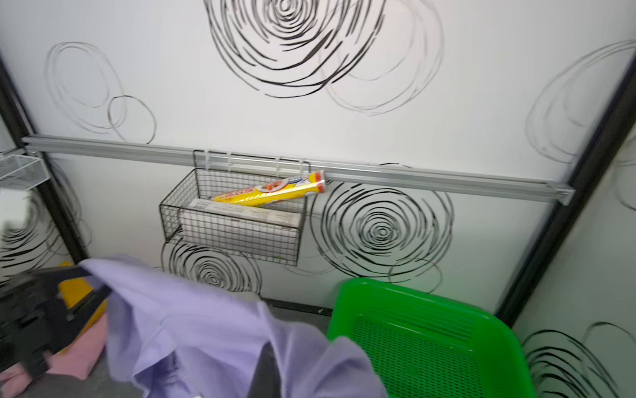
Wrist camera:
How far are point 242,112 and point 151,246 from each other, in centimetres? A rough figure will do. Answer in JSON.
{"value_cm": 51}
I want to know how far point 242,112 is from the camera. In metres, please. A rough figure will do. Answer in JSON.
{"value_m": 0.57}
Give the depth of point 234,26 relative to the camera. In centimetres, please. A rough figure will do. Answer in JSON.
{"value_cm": 49}
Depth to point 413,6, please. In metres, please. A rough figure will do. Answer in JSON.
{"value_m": 0.46}
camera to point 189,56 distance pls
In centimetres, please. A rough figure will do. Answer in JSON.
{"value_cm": 52}
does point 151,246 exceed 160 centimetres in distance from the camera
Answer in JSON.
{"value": false}
